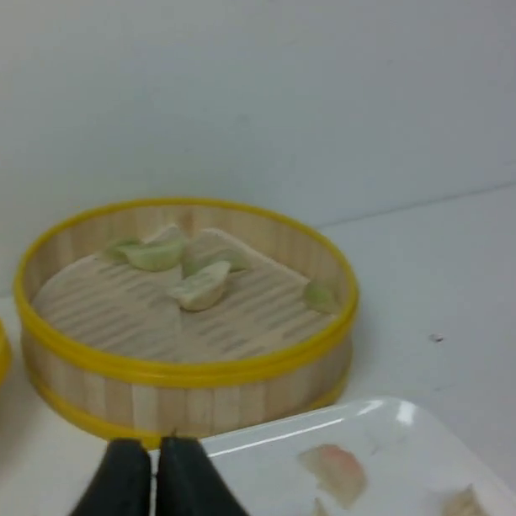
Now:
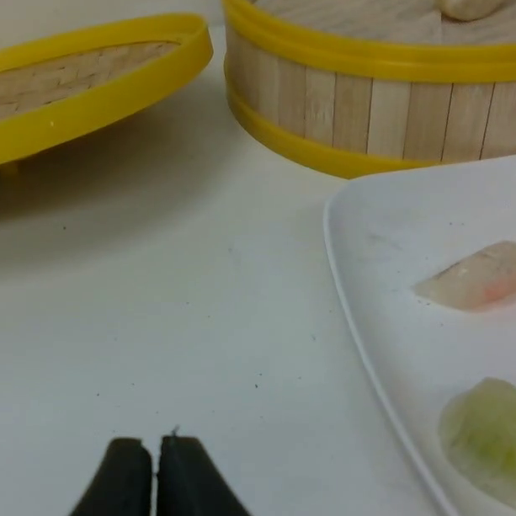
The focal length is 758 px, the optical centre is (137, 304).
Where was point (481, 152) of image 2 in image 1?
[212, 427]
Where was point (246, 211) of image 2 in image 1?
[43, 479]
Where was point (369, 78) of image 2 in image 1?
[128, 383]
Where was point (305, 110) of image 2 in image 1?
[85, 395]
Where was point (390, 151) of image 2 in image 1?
[150, 427]
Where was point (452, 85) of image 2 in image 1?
[185, 389]
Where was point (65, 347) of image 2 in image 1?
out of view
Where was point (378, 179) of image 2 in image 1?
hidden
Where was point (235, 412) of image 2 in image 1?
out of view
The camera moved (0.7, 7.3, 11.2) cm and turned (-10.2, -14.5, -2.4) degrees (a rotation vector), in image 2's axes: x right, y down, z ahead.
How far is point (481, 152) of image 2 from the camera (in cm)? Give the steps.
Same point in image 1: (212, 427)
Lens distortion: small
Corrected for the turn = (212, 427) rotated by (10.2, 14.5, 2.4) degrees = (410, 301)
Disparity in y = 301 - 152 = 149 px
Pixels from centre = 301 - 304 = -3 px
Depth = (focal length * move down - pixels from centre * move ahead) / disparity = (758 * 7.3 - (-3) * 11.2) / 149 = (5533.4 - (-33.6)) / 149 = 5567 / 149 = 37.4 cm
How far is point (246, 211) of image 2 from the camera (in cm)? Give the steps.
Same point in image 1: (43, 479)
Lens distortion: small
Corrected for the turn = (43, 479) rotated by (10.2, 14.5, 2.4) degrees = (232, 340)
Disparity in y = 340 - 211 = 129 px
Pixels from centre = 340 - 304 = 36 px
Depth = (focal length * move down - pixels from centre * move ahead) / disparity = (758 * 7.3 - 36 * 11.2) / 129 = (5533.4 - 403.2) / 129 = 5130.2 / 129 = 39.8 cm
